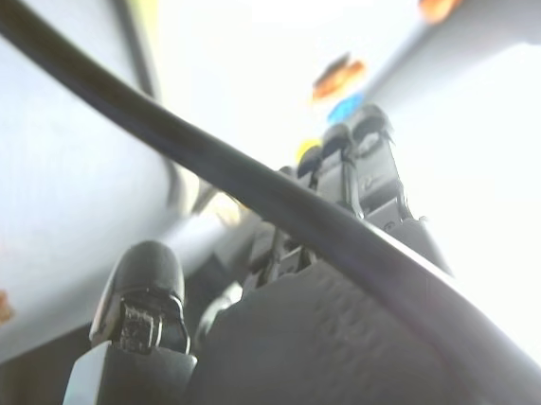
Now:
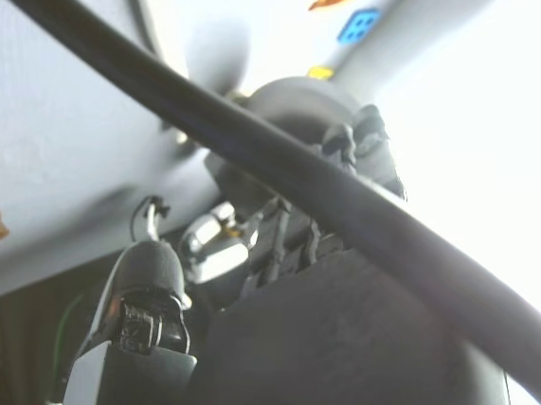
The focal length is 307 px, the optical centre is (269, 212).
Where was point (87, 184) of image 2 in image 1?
[92, 258]
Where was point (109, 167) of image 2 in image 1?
[114, 241]
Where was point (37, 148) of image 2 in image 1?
[50, 234]
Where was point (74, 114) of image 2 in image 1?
[89, 203]
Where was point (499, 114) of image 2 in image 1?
[478, 175]
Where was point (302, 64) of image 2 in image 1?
[296, 138]
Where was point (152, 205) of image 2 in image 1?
hidden
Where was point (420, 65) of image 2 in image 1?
[402, 135]
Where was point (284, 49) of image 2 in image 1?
[280, 129]
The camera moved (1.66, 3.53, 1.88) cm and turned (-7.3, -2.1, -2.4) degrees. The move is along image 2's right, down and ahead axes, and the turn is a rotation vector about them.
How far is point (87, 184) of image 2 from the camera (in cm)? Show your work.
Same point in image 1: (92, 258)
Lens distortion: small
With the camera's turn undone = (92, 258) rotated by (7.3, 2.1, 2.4) degrees = (107, 211)
Shift in y = 211 − 184 = 27 px
Pixels from centre = 211 − 212 = -1 px
Depth = (focal length × move down − pixels from centre × move ahead) ÷ shift = (307 × 3.53 − (-1) × 1.88) ÷ 27 = (1083.71 − (-1.88)) ÷ 27 = 1085.59 ÷ 27 = 40.2 cm
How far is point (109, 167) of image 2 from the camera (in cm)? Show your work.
Same point in image 1: (114, 241)
Lens distortion: small
With the camera's turn undone = (114, 241) rotated by (7.3, 2.1, 2.4) degrees = (128, 195)
Shift in y = 195 − 167 = 28 px
Pixels from centre = 195 − 212 = -17 px
Depth = (focal length × move down − pixels from centre × move ahead) ÷ shift = (307 × 3.53 − (-17) × 1.88) ÷ 28 = (1083.71 − (-31.96)) ÷ 28 = 1115.67 ÷ 28 = 39.8 cm
